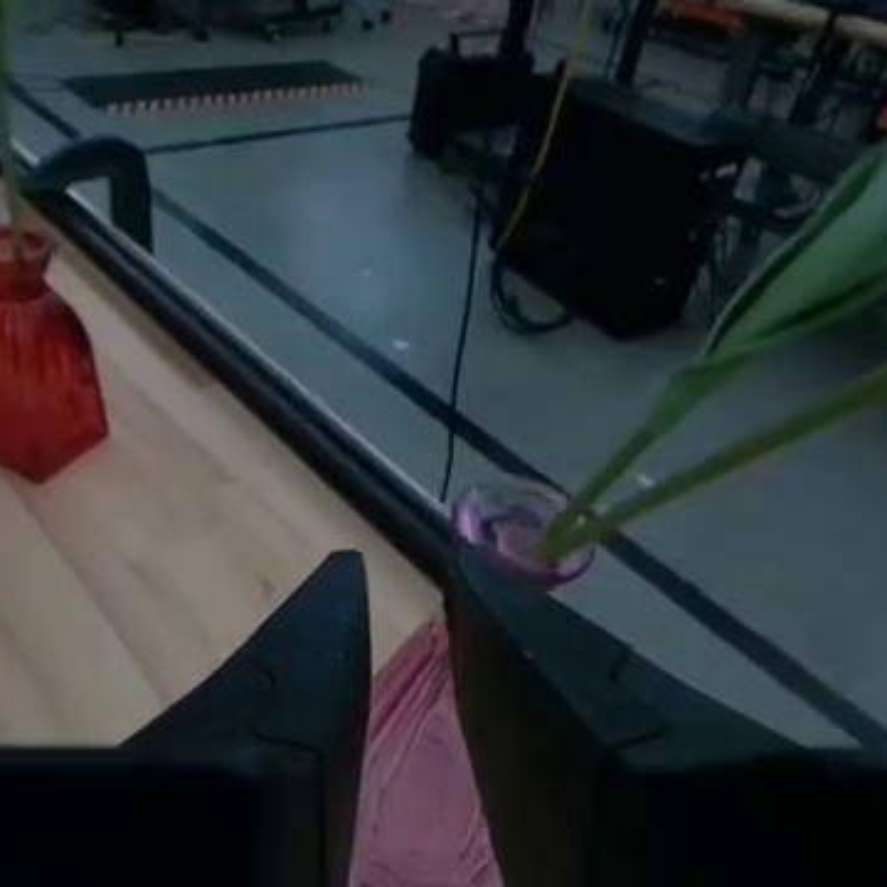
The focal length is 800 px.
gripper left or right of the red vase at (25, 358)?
Right.
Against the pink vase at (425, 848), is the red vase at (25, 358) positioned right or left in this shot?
Left.
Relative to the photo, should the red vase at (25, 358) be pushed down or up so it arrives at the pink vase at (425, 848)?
Down.
